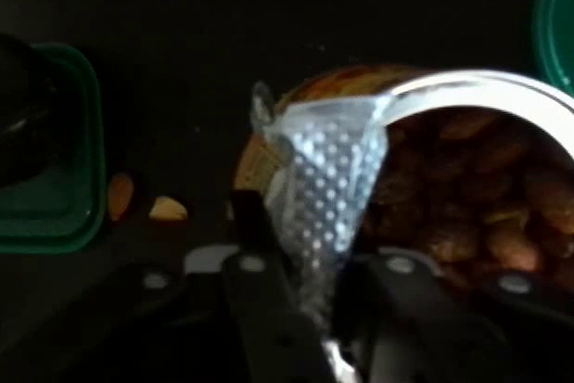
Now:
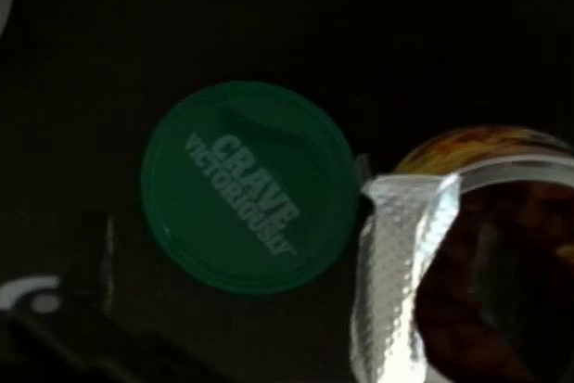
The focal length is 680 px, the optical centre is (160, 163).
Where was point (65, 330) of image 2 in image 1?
on the gripper
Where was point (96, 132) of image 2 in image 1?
out of view
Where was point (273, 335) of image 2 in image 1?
out of view
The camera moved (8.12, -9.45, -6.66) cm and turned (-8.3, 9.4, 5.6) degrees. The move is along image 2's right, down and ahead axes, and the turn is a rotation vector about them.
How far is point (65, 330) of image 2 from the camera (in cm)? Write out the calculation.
Match in image 1: it moves with the camera, so can't triangulate
Depth: about 10.7 cm
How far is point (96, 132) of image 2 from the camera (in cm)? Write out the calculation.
Match in image 1: out of view, so can't triangulate
Depth: about 29.4 cm
